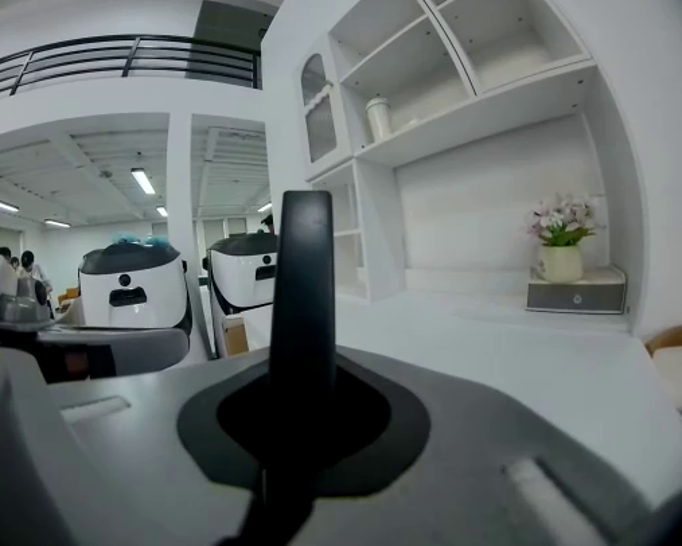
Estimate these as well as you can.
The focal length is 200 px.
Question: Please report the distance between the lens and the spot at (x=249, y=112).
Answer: Roughly 156.1 centimetres from the viewpoint.

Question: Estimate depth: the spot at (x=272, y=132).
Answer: It's roughly 158.7 centimetres from the lens.

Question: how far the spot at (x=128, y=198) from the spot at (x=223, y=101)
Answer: Approximately 368.3 centimetres.

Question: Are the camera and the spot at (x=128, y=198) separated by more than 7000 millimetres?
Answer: No.

